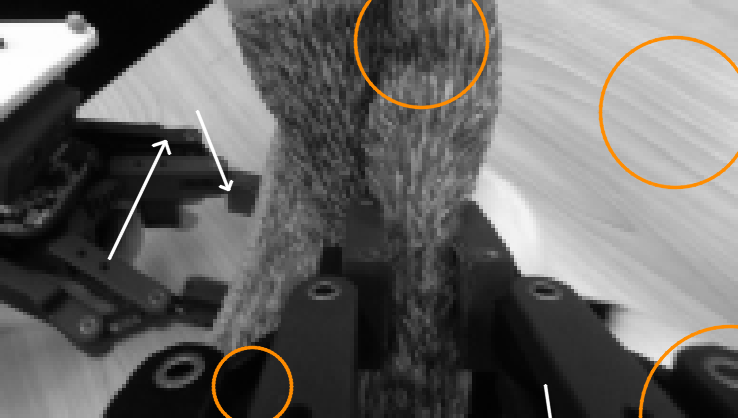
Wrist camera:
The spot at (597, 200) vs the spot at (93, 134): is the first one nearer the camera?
No
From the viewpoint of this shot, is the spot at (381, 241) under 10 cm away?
Yes
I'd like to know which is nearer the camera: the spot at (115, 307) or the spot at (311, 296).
The spot at (311, 296)
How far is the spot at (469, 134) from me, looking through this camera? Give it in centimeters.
Roughly 8.8 cm
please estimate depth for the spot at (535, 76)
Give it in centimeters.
Roughly 27.3 cm
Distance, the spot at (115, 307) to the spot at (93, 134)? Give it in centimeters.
Roughly 8.2 cm
